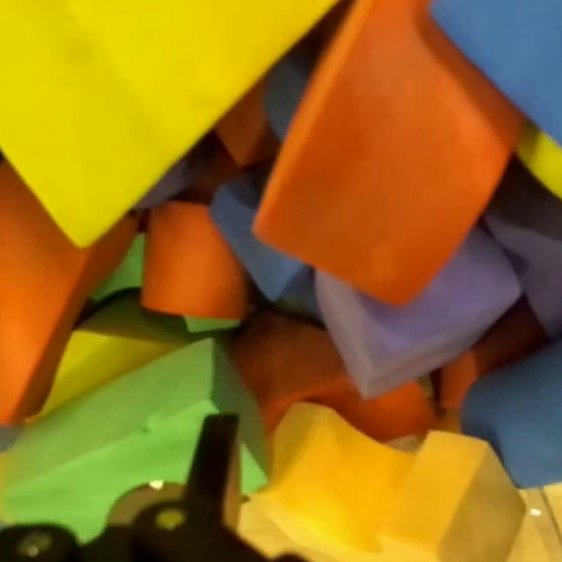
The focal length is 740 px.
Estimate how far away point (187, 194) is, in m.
0.24
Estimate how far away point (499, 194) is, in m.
0.17
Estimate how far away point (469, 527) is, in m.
0.20
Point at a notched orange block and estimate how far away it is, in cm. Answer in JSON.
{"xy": [405, 128], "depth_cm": 13.7}
